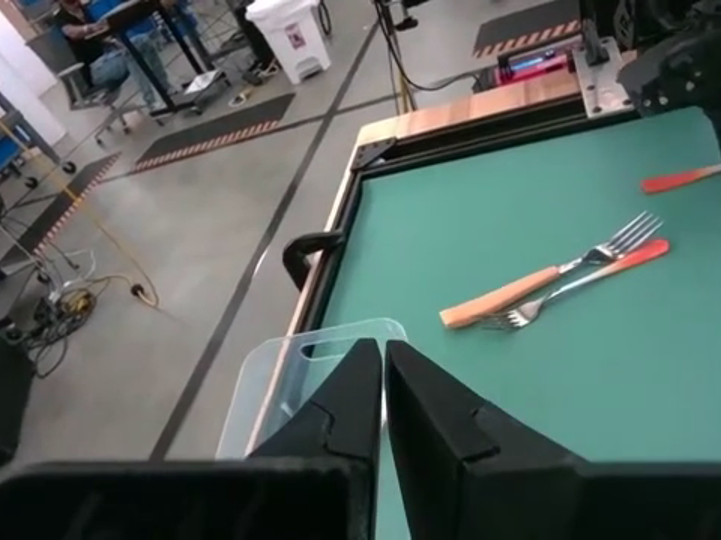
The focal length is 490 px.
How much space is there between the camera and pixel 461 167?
0.602m

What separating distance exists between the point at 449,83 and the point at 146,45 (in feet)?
9.221

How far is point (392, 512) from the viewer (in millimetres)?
340

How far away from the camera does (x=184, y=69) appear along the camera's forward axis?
4.480m

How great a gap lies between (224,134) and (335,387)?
146.40 inches

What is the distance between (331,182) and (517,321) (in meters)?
2.103

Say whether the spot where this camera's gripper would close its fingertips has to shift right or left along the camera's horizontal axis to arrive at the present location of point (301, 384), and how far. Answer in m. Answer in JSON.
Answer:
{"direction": "left", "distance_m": 0.059}

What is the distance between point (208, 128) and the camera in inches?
148.07

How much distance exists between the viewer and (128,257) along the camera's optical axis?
2725 mm

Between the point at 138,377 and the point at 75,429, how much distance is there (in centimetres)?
30.6

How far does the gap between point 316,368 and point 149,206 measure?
10.121ft

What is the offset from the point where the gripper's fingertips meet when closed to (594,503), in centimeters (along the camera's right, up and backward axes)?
(1.2, 0.3, 7.4)

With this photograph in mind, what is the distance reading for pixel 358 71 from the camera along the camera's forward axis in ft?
11.016

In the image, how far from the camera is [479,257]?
1.592ft

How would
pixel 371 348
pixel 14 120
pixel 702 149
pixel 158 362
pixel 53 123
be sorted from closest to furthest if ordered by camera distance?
pixel 371 348 < pixel 702 149 < pixel 158 362 < pixel 14 120 < pixel 53 123

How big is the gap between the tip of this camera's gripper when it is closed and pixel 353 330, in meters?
0.276

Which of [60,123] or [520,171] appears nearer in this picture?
[520,171]

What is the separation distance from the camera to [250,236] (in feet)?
7.840

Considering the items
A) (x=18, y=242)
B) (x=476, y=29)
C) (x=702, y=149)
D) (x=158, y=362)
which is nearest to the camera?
(x=702, y=149)

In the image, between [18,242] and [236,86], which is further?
[236,86]

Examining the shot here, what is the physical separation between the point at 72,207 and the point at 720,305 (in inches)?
162.89

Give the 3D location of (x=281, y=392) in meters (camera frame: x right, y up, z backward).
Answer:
(-0.069, -0.107, -0.421)

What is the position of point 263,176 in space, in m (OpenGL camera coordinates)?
(-0.565, 0.543, -2.803)

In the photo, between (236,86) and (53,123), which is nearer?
(236,86)

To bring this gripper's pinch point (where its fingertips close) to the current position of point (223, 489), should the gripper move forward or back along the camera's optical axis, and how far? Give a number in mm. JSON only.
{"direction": "back", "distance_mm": 76}

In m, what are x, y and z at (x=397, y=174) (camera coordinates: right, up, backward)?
(0.047, 0.126, -0.647)

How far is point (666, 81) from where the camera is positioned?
0.383 meters
